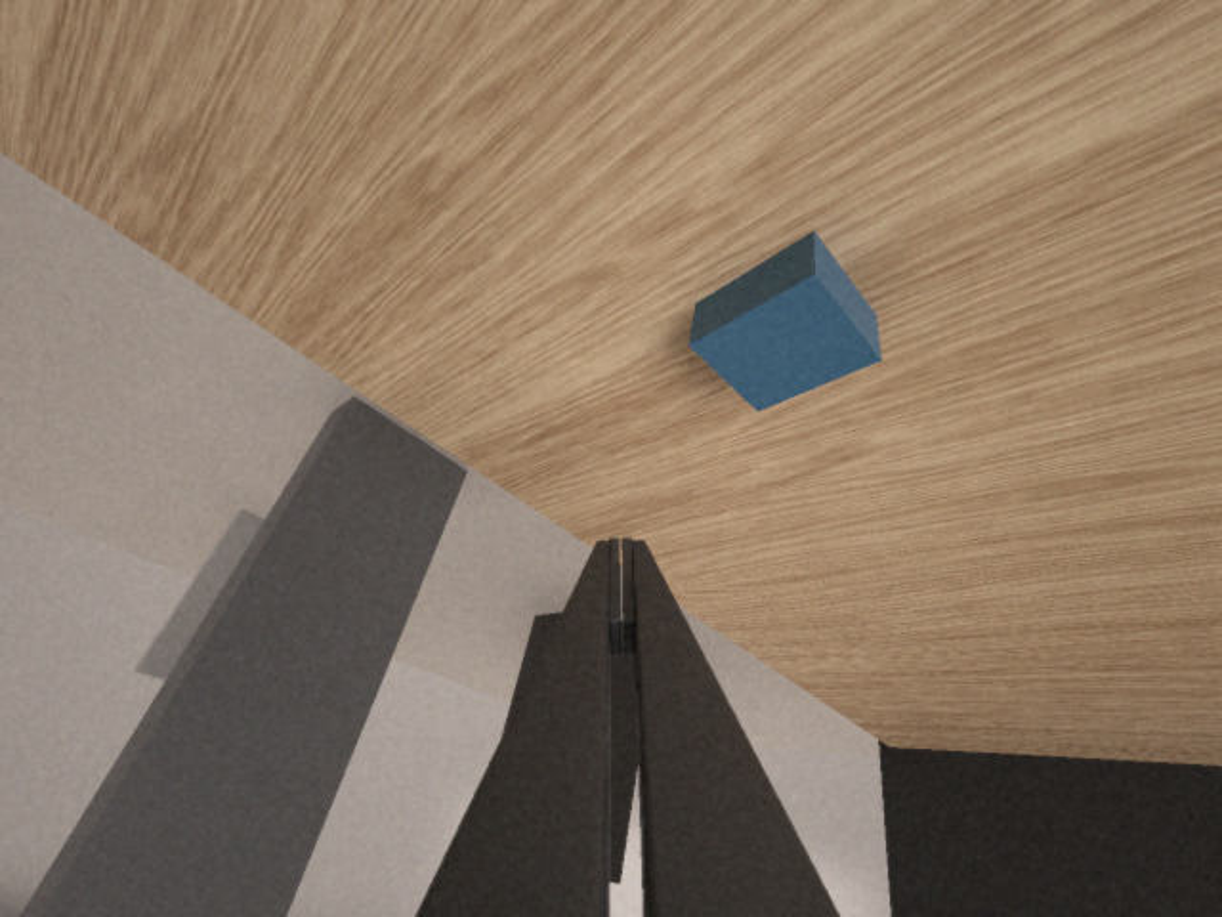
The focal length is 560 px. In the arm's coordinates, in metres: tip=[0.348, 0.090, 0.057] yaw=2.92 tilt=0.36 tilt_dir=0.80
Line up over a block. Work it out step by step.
Block: at (787, 325)
Spot straight below the gripper: (680, 258)
Offset right in the picture ≈ 0.035 m
Offset up in the picture ≈ -0.004 m
Picture right, in the arm's axes = (cos(yaw), sin(yaw)) = (cos(2.92), sin(2.92)) = (-0.976, 0.220)
Picture up, in the arm's axes = (-sin(yaw), cos(yaw)) = (-0.220, -0.976)
Move = offset right * picture right + offset up * picture up = 0.035 * (-0.976, 0.220) + (-0.004) * (-0.220, -0.976) = (-0.033, 0.012) m
Target = tip + move = (0.348, 0.090) + (-0.033, 0.012) = (0.315, 0.102) m
Distance to move = sqrt((-0.033)^2 + 0.012^2) = 0.035 m
Lined up to begin with (within 0.02 m)? 0.035 >= 0.02, so no
